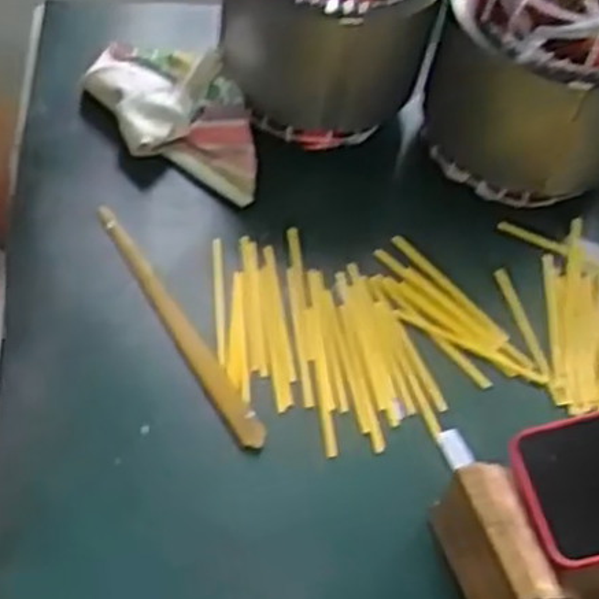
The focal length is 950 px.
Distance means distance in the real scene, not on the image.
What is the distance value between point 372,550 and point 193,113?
33.7 centimetres

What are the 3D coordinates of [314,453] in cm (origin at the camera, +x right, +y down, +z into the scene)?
(0.9, 9.5, 58.7)

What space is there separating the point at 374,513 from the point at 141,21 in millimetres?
457

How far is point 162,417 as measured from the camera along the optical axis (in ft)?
1.928

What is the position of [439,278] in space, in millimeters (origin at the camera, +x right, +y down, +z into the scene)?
(97, -14, 678)

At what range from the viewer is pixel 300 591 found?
54.6 cm

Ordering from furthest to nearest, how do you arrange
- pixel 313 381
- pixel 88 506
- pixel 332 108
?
pixel 332 108
pixel 313 381
pixel 88 506

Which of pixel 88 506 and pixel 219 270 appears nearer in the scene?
pixel 88 506

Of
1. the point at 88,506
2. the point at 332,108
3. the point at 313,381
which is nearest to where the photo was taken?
the point at 88,506

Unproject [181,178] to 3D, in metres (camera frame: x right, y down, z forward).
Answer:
(-0.087, -0.089, 0.702)

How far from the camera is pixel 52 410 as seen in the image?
1.926ft

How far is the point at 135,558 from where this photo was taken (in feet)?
1.790

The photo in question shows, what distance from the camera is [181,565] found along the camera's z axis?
548 mm

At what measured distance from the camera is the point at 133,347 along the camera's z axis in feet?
2.013

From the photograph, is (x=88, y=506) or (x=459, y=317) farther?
(x=459, y=317)

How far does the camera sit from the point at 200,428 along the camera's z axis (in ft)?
1.920

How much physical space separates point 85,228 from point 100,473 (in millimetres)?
188

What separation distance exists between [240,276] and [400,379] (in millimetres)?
128

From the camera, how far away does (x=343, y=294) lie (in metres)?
0.654

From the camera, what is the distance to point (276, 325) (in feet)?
2.077

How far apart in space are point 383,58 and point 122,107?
18.7cm

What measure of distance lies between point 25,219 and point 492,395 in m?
0.343

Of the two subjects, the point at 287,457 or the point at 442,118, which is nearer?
the point at 287,457
